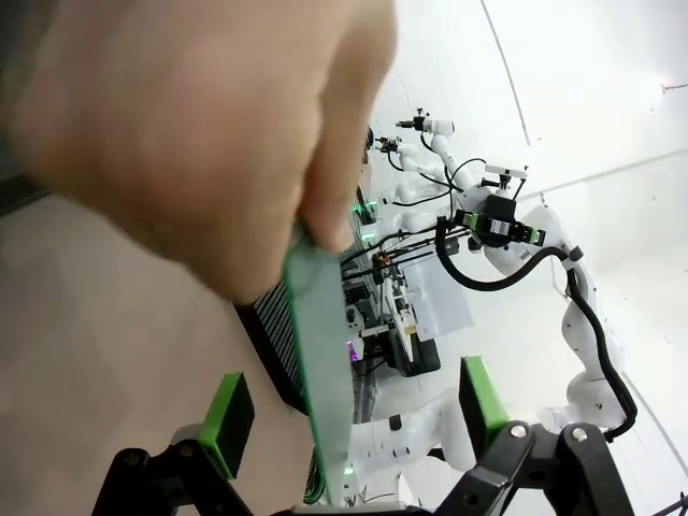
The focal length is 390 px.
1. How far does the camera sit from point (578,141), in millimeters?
The depth is 3682 millimeters.
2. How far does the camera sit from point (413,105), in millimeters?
The depth is 3743 millimeters.
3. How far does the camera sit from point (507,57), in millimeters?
The depth is 3428 millimeters.
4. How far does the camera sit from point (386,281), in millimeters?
The depth is 2536 millimeters.
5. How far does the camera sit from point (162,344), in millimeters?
The depth is 302 millimeters.
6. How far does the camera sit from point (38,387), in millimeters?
The depth is 171 millimeters.
